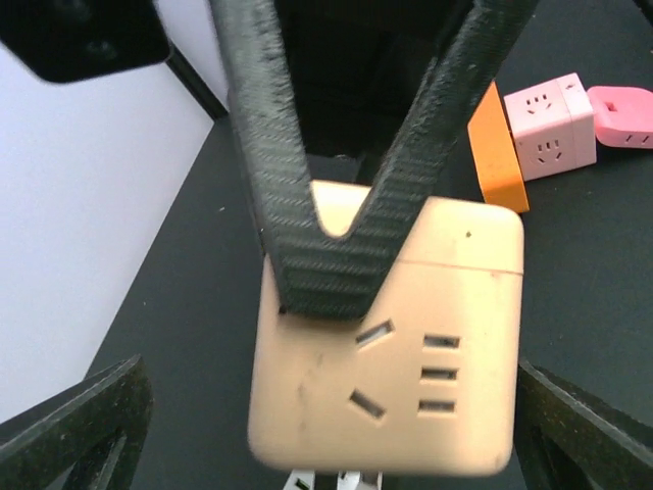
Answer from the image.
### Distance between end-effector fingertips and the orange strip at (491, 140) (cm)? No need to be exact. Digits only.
30

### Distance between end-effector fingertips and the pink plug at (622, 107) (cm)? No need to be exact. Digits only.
37

